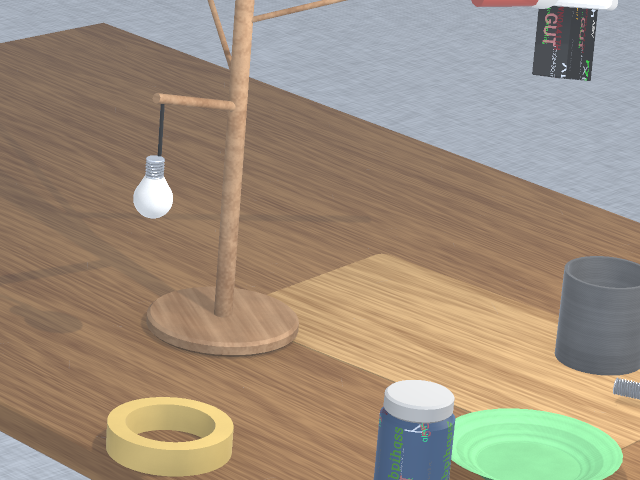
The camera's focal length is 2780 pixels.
> Camera distance of the bulb located at <153, 190> (meters)?
2.46
> Camera distance of the plate located at <532, 446> (meters)?
2.39
> Camera distance of the surface at <380, 185> (meters)?
3.01
> Camera distance of the jar located at <415, 432> (meters)?
2.22
> Camera distance of the surface at <583, 268> (meters)?
2.61
> Camera distance of the surface at <394, 456> (meters)?
2.23
> Tell me the distance between the camera and the surface at <116, 374>. Give it in meters.
2.48
> For this image, determine the depth of the surface at <469, 347>. Give it in meters.
2.60
